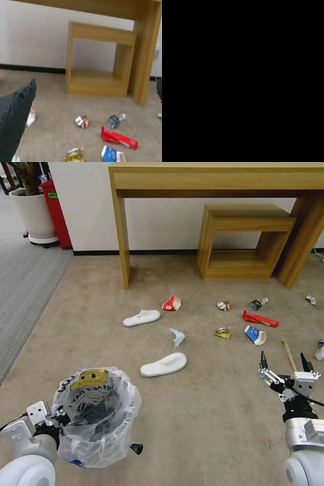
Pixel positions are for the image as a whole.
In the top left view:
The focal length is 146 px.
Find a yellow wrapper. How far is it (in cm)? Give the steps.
Pixel: (74, 157)
Opposite edges: (63, 158), (84, 157)
Size in pixels = √((84 - 63)² + (158 - 157)²) = 21 px
Actual size ≈ 9.9 cm
Depth = focal length × actual size / size in pixels = 146 × 9.9 / 21 = 68.8 cm
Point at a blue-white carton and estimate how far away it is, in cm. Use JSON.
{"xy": [115, 161], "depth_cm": 69.7}
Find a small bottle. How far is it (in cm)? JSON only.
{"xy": [115, 120], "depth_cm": 97.8}
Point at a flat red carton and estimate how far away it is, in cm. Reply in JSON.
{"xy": [118, 138], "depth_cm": 85.0}
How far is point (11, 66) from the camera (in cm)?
159.4
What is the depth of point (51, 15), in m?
1.567
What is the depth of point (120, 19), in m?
1.711
